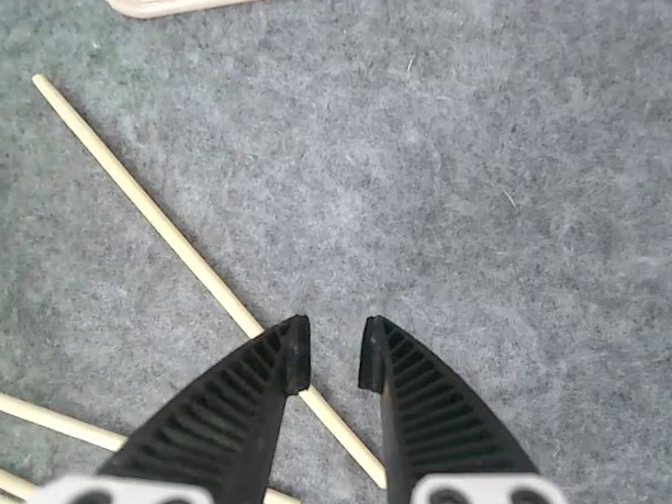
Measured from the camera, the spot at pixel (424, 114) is 17.3 cm away.
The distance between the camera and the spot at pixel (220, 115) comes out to 18.0 cm.
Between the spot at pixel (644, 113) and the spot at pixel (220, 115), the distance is 14.6 cm.
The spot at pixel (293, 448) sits 18.0 cm from the camera.
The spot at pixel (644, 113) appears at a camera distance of 16.5 cm.
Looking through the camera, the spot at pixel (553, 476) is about 17.0 cm away.
